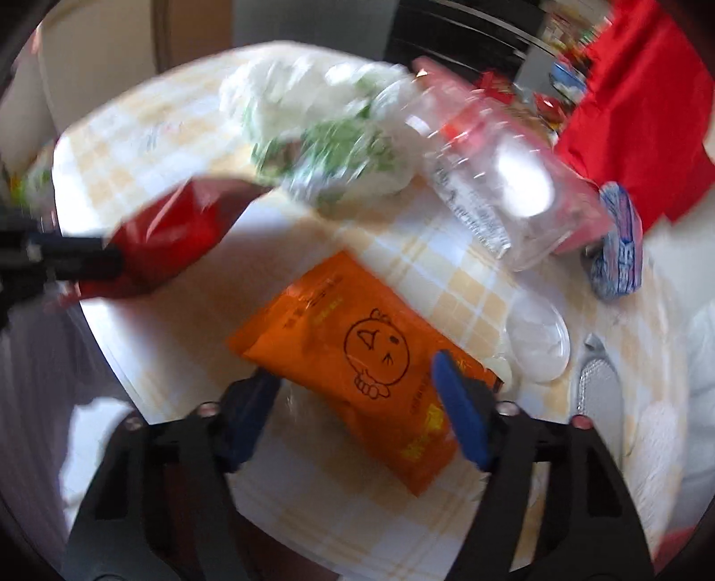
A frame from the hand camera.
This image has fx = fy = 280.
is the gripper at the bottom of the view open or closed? open, with its fingers apart
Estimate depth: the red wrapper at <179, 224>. Maybe 3.7 inches.
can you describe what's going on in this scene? a gripper is reaching over a round table with a yellow and white checked cover, with an orange packet between its fingers. around it are a clear plastic container, a crumpled plastic bag with green on it and other bits of packaging. another dark gripper on the left is by a shiny red packet.
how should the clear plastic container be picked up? grip it gently by its sides so the thin plastic doesn't get crushed.
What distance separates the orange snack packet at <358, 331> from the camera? The orange snack packet at <358, 331> sits about 4.2 inches away.
